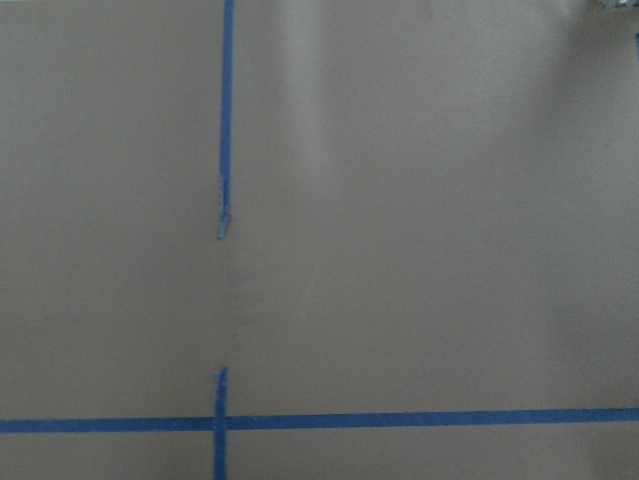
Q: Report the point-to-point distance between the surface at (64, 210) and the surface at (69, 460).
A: I get 212 mm.
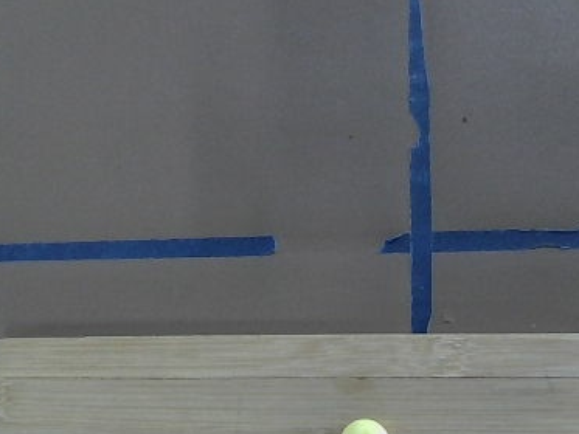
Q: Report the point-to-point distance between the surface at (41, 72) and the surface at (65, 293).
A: I get 122 mm.
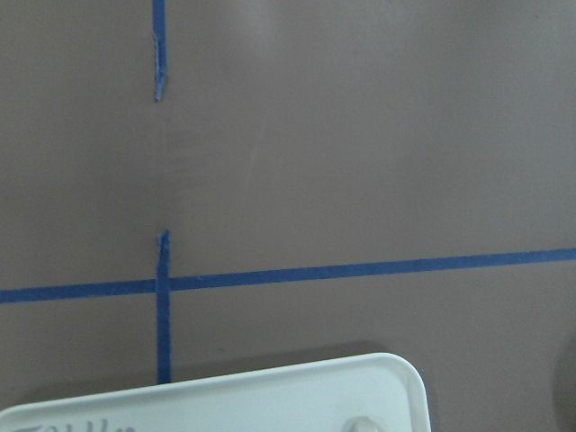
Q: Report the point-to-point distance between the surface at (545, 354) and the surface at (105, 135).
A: I get 388 mm.
